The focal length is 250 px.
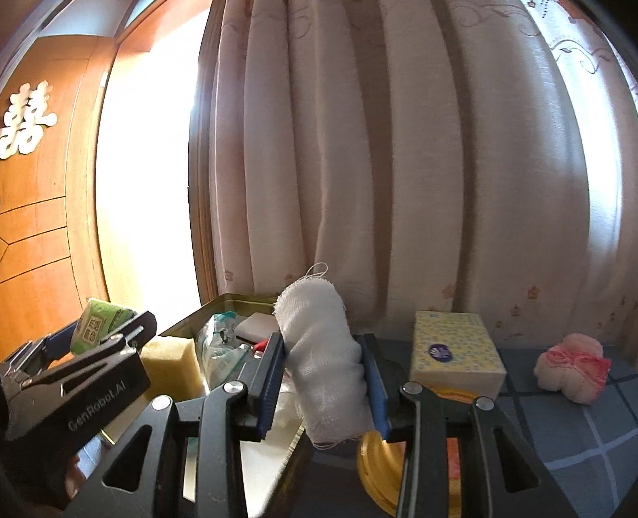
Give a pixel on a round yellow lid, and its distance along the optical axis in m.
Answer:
(379, 466), 0.103 m

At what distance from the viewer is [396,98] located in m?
0.232

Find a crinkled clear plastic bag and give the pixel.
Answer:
(219,349)

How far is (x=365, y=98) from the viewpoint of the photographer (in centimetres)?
25.0

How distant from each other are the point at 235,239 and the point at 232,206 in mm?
47

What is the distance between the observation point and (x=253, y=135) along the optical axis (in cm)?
28.4

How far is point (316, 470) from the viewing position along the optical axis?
0.134 m

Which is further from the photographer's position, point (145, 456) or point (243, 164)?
point (243, 164)

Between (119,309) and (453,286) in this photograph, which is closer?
(119,309)

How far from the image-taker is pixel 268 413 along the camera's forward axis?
0.230 feet

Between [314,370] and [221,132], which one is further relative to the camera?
[221,132]

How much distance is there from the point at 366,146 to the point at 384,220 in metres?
0.090

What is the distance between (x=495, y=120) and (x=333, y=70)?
197mm

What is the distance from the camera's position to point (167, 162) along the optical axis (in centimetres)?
63.4

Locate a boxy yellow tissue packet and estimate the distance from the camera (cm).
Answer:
(455, 349), 19.7 cm

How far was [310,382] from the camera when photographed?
94mm

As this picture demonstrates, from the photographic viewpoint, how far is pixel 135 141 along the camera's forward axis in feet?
2.562

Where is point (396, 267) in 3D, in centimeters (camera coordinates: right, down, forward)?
(9.3, 1.0, 29.3)

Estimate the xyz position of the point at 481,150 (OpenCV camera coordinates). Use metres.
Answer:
(0.188, -0.130, 0.226)

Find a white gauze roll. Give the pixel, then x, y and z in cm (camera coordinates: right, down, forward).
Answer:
[322,353], at (0.2, 4.0, 9.9)

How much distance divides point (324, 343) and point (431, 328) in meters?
0.190
